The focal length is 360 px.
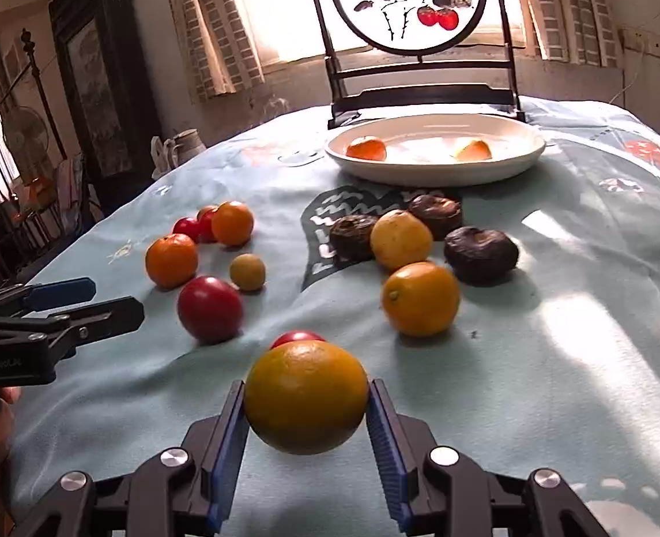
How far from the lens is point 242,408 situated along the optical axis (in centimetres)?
10.1

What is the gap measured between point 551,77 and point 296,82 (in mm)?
957

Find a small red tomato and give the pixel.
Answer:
(297, 337)

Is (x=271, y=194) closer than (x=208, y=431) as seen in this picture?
No

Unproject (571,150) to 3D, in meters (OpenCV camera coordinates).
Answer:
(0.297, -0.151, 0.345)

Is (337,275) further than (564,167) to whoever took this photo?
No

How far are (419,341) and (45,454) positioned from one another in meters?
0.216

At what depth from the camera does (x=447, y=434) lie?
12.3 centimetres

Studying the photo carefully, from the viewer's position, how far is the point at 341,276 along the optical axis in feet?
0.766

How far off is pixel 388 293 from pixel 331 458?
0.257 feet

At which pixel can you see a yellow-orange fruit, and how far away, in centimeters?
(307, 395), 9.7 centimeters

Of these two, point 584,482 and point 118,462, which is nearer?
point 584,482

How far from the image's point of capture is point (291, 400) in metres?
0.096

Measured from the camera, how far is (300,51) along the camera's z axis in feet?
3.862

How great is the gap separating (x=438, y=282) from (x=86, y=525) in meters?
0.161

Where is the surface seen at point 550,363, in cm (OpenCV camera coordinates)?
(10.2, 4.1, 13.6)

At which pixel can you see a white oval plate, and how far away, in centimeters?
(437, 169), 28.0 centimeters

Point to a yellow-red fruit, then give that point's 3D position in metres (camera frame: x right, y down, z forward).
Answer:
(472, 150), at (0.136, -0.113, 0.306)

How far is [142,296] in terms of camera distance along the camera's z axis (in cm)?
26.7

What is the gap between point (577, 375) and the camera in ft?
0.408

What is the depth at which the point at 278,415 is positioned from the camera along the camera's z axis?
96 millimetres
